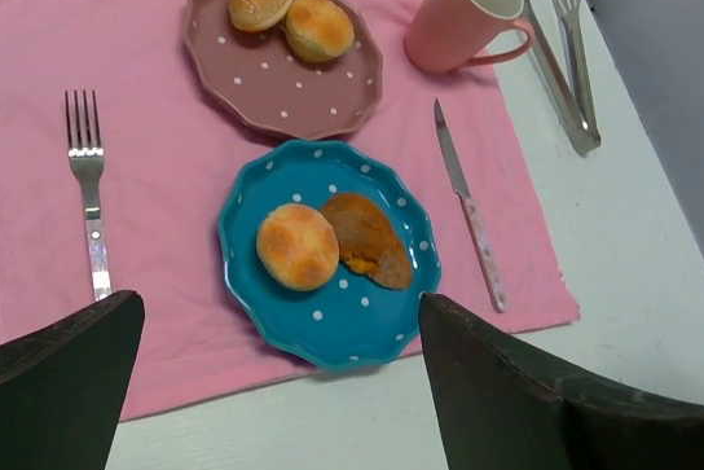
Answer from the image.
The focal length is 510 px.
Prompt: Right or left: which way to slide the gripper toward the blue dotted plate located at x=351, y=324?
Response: right

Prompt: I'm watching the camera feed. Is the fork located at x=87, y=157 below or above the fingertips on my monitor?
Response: above

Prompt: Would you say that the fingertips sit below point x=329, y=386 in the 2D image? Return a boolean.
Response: false

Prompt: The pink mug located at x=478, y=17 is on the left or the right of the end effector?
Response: right

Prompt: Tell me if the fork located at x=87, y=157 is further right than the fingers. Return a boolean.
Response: false

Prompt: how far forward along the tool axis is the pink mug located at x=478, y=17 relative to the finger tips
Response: approx. 381 millimetres

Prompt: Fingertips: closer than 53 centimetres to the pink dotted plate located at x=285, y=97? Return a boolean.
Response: true

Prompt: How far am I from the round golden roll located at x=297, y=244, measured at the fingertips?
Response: approx. 227 millimetres

